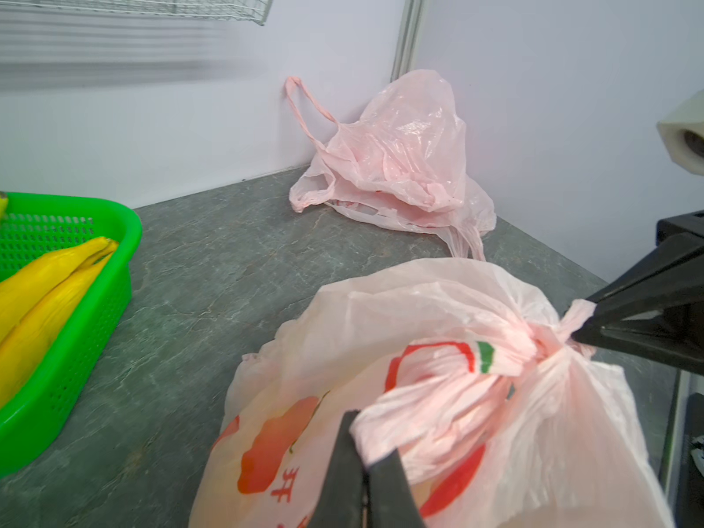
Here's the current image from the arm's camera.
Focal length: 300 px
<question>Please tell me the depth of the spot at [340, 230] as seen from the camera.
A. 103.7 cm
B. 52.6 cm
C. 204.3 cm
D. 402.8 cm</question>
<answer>B</answer>
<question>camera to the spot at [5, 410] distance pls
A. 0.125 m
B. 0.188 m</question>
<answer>B</answer>
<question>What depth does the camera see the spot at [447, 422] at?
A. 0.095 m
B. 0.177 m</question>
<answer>A</answer>
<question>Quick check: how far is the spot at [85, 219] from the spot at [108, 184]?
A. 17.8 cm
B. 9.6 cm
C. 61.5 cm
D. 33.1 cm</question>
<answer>A</answer>
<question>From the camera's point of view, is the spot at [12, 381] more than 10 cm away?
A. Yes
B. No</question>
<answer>A</answer>
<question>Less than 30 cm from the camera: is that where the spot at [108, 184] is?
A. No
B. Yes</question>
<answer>A</answer>
